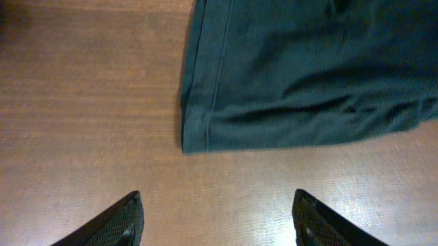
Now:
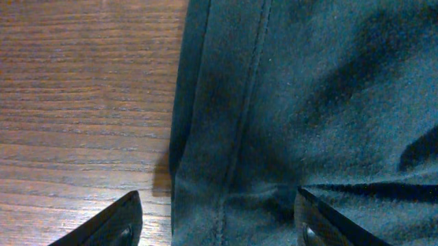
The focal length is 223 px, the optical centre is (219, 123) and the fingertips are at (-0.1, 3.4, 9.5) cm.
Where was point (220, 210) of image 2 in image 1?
[208, 121]
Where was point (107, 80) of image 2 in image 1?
[146, 60]
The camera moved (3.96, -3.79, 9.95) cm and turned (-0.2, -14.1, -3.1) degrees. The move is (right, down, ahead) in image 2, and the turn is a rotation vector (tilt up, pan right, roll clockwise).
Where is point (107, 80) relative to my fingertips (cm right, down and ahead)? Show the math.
In image 1: (146, 60)
Lens distortion: small
Without the rotation = (146, 60) rotated by (0.2, 14.1, 3.1) degrees = (207, 60)
Disparity in x = 207 - 107 = 100 px
Pixels from centre = 207 - 219 = -12 px
Depth = (focal length × move right - pixels from centre × move ahead) / disparity = (223 × 3.96 - (-12) × 9.95) / 100 = (883.08 - (-119.4)) / 100 = 1002.48 / 100 = 10.0 cm
Right of the camera = (x - centre x) × depth / focal length = (107 - 219) × 10.0 / 223 = -5.0 cm
Down from the camera = (y - centre y) × depth / focal length = (80 - 123) × 10.0 / 223 = -1.9 cm
Offset = (right, down, depth) - fingertips = (-5.0, -1.9, 10.0) - (-0.1, 3.4, 9.5) = (-4.9, -5.3, 0.5) cm
Between the fingers? no
